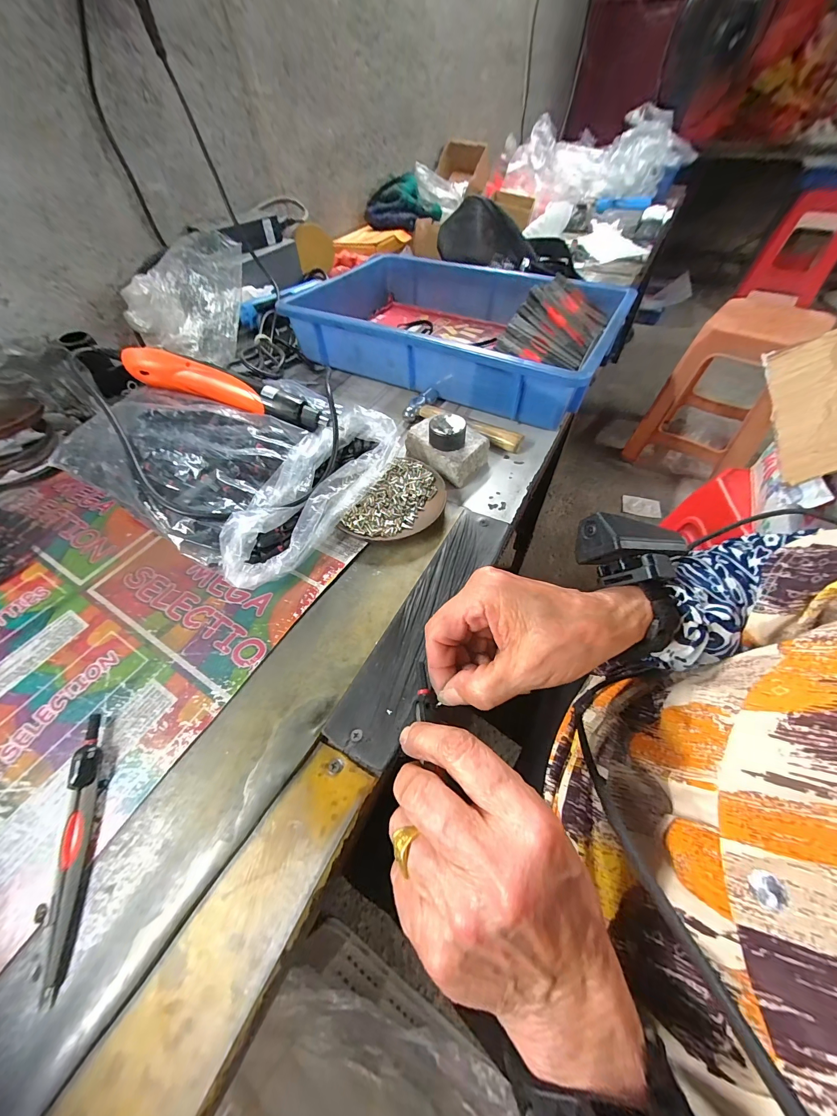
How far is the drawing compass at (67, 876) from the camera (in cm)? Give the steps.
Edge pixels: (94, 712), (50, 1006)
Real size parallel to the image plane ~ 16.8 cm
Size in the image = sqrt((94 - 50)**2 + (1006 - 712)**2) = 297 px
Focal length ~ 360 px
Depth = focal length * real size / size in the image = 360 * 16.8 / 297 = 20.4 cm
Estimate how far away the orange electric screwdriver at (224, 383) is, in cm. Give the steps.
Edge pixels: (119, 356), (325, 422)
Real size parallel to the image plane ~ 22.8 cm
Size in the image = sqrt((325 - 119)**2 + (422 - 356)**2) = 216 px
Depth = focal length * real size / size in the image = 360 * 22.8 / 216 = 38.0 cm
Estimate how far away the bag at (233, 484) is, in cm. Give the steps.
Edge pixels: (53, 455), (398, 453)
Real size parallel to the image plane ~ 35.7 cm
Size in the image = sqrt((398 - 53)**2 + (455 - 453)**2) = 345 px
Depth = focal length * real size / size in the image = 360 * 35.7 / 345 = 37.3 cm
